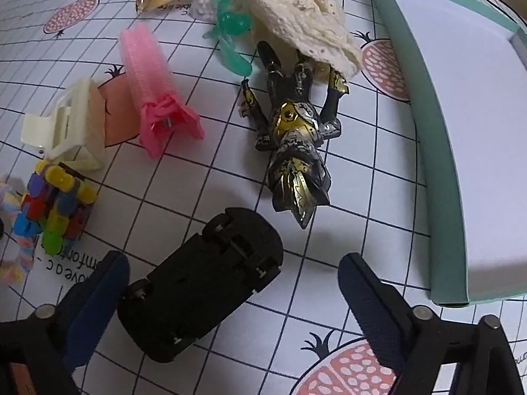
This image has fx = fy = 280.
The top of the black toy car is 2.7 cm above the table.
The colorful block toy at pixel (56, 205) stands 3.8 cm high.
